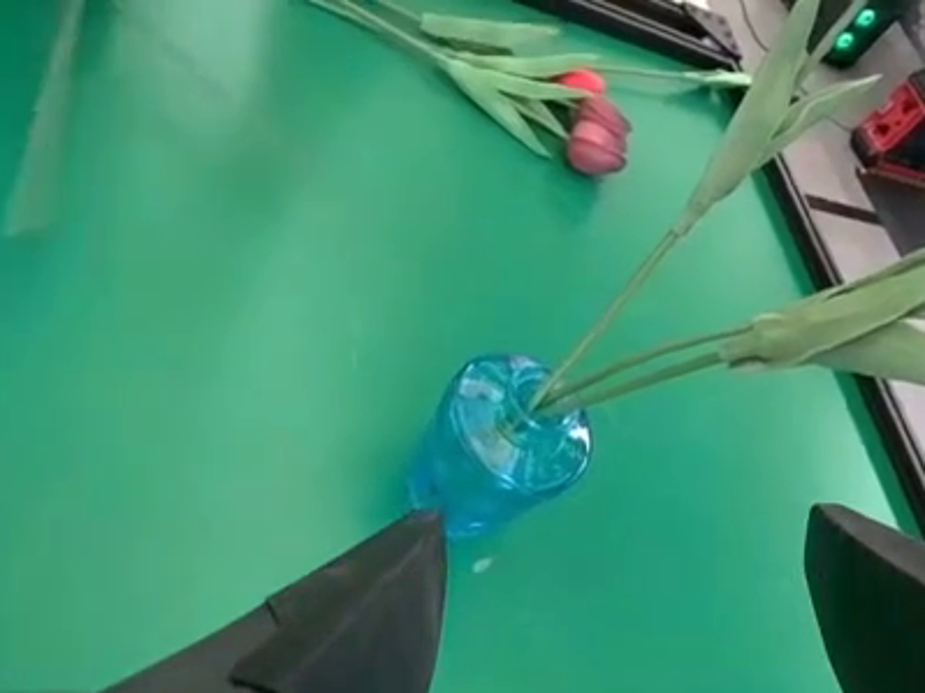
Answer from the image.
The side of the gripper that the blue vase is on is the left.
Relative to the end effector, the leaf at x=905, y=355 falls on the right.
To be level with the leaf at x=905, y=355, the gripper must still advance 11.8 centimeters.
I need to move sideways to line up with the thin green stem at x=647, y=381, and the move is 1.9 centimeters right.
The blue vase is at a depth of 31.2 centimeters.
